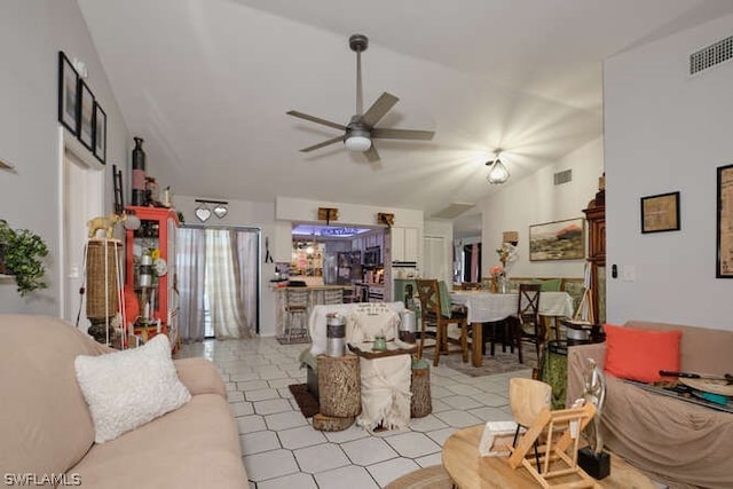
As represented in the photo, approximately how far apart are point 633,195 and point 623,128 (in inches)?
23.1

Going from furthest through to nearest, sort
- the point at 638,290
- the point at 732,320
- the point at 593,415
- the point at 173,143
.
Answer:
the point at 173,143, the point at 638,290, the point at 732,320, the point at 593,415

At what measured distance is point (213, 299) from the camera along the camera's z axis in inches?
238

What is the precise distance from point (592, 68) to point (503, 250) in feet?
9.37

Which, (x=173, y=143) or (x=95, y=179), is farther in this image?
(x=173, y=143)

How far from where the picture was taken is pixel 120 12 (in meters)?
2.80

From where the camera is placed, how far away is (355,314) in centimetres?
302

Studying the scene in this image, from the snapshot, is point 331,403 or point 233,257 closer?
point 331,403

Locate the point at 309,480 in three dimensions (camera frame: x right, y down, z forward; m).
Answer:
(-0.31, 1.31, 2.06)

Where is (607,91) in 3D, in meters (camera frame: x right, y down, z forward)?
(2.18, -1.39, 3.35)

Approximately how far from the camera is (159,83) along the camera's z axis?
3.52 metres

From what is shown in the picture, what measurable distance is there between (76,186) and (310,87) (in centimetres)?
226

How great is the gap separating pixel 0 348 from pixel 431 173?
5.40 meters

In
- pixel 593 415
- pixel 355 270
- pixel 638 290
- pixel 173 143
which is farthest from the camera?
pixel 355 270

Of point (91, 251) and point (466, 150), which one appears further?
point (466, 150)

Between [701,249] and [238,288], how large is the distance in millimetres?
5742

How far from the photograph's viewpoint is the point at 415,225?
7293mm

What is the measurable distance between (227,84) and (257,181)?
81.8 inches

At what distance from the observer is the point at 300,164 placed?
521cm

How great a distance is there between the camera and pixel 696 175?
8.86ft

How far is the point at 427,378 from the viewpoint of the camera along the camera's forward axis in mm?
2988

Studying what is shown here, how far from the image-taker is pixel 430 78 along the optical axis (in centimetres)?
373

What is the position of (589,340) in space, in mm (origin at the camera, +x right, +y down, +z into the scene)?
(1718, 742, 2859)
